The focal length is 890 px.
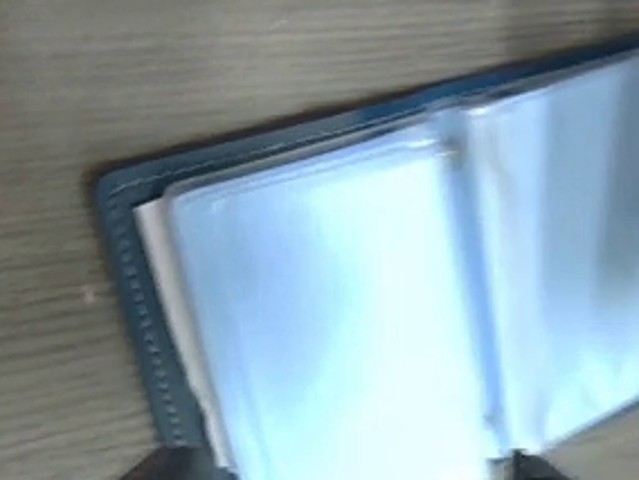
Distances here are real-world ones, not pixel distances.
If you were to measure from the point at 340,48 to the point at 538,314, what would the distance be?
0.268 feet

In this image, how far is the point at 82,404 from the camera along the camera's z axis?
186 millimetres

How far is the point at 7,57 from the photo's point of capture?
168 millimetres

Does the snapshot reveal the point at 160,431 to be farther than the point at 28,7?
Yes

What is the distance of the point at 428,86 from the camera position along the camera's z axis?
20.2 cm

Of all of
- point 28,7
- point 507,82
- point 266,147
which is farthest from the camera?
point 507,82

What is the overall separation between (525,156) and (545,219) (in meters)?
0.017

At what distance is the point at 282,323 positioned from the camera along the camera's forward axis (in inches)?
7.62

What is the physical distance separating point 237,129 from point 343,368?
0.058 m

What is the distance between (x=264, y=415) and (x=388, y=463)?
0.036 m

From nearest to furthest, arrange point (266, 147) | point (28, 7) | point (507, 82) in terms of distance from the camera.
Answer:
point (28, 7), point (266, 147), point (507, 82)

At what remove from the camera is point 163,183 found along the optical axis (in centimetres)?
18.3

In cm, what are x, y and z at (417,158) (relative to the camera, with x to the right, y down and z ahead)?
(2.2, -1.7, 19.6)

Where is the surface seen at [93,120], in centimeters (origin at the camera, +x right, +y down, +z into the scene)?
(-4.3, -2.2, 17.6)

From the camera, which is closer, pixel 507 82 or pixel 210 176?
pixel 210 176

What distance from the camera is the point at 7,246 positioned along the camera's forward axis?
175 millimetres

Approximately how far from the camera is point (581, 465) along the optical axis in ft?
0.827

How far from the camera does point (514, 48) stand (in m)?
0.211

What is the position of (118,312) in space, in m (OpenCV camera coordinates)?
(-0.042, 0.015, 0.186)

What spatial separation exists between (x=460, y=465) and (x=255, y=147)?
96 millimetres

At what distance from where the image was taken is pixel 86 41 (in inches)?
6.82

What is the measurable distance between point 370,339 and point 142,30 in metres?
0.081
